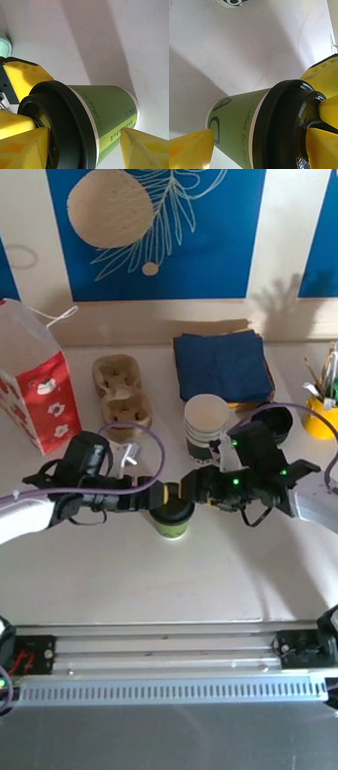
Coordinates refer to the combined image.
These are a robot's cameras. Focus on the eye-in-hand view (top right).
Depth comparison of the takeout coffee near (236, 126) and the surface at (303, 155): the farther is the takeout coffee near (236, 126).
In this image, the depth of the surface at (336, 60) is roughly 15.4 cm.
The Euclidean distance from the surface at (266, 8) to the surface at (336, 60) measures 17.1 cm.
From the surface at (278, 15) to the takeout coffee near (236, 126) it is 25.3 cm.
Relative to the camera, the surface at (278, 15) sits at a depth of 28.0 cm.
